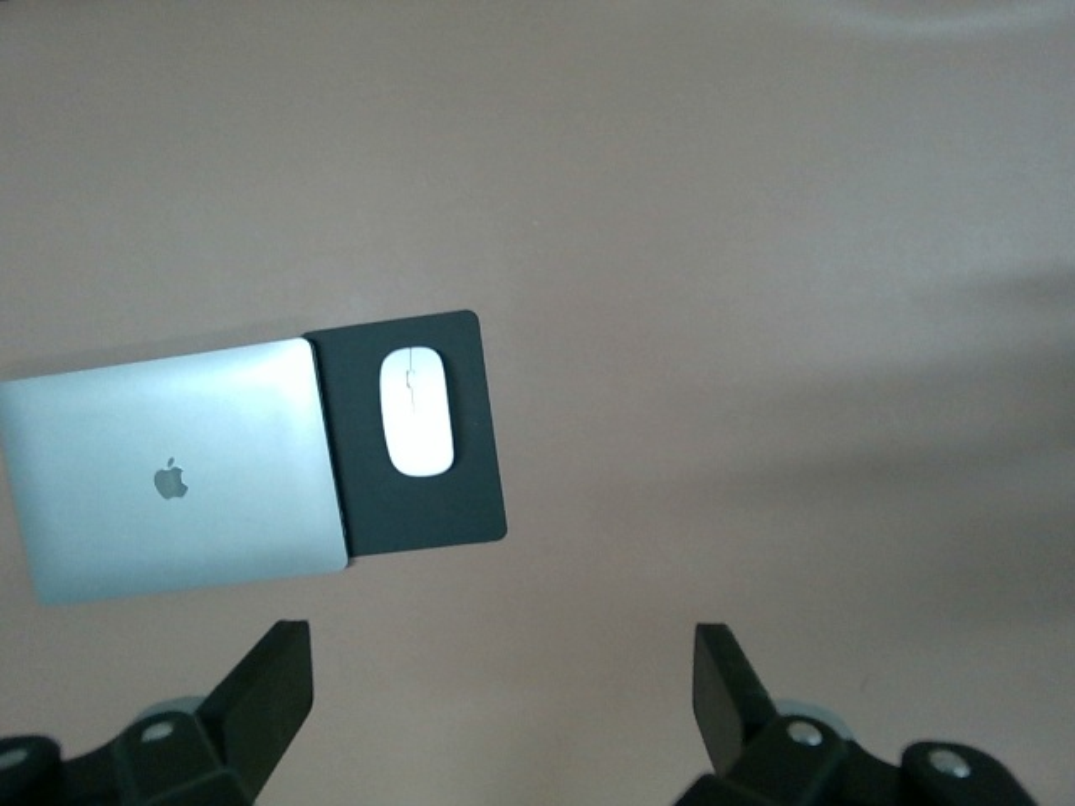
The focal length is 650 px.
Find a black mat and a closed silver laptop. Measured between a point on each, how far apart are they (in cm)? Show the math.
Black mat: at (479, 497), depth ≈ 58.5 cm
Closed silver laptop: at (160, 487), depth ≈ 58.9 cm
Offset across the image ≈ 29.2 cm
Depth offset = 58.9 − 58.5 = 0.4 cm
Total distance = √(offset across the image² + depth offset²) = √(29.2² + 0.4²) = 29.2 cm
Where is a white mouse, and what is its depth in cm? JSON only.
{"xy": [415, 410], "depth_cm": 57.4}
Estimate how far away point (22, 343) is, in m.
0.590
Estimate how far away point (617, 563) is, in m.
0.586
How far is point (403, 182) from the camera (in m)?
0.562
